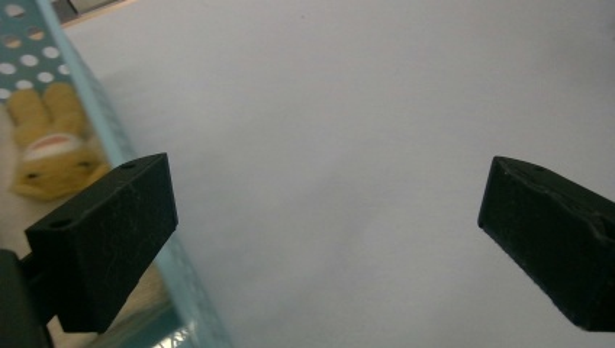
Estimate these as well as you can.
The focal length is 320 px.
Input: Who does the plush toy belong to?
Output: I can't tell from the photo who owns the plush toy.
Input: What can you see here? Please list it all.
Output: I can see a yellow plush toy in a teal basket with round holes, a plain pale surface, and two black gripper fingers.
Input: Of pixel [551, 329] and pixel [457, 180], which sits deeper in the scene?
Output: Pixel [457, 180]
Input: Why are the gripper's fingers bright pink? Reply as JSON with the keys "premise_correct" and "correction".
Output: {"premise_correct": false, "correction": "The gripper's fingers are black, not bright pink."}
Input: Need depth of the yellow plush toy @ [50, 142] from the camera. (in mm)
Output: 156 millimeters
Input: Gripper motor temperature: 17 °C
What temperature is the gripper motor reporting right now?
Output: The gripper motor is reporting 17 °C.
